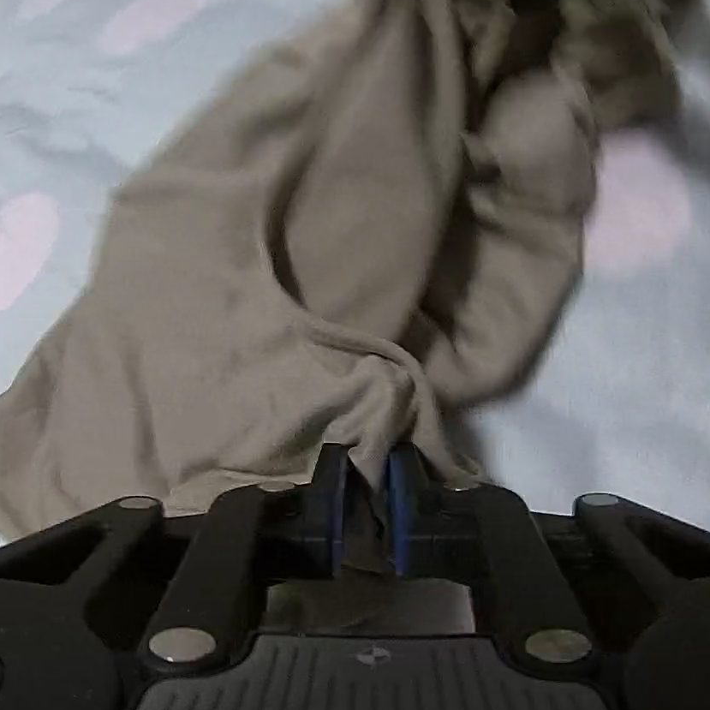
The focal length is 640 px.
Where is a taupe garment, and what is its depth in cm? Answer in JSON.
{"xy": [351, 254], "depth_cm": 19.5}
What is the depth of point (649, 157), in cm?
25.0
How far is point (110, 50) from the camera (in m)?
0.372
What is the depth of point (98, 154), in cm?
31.8
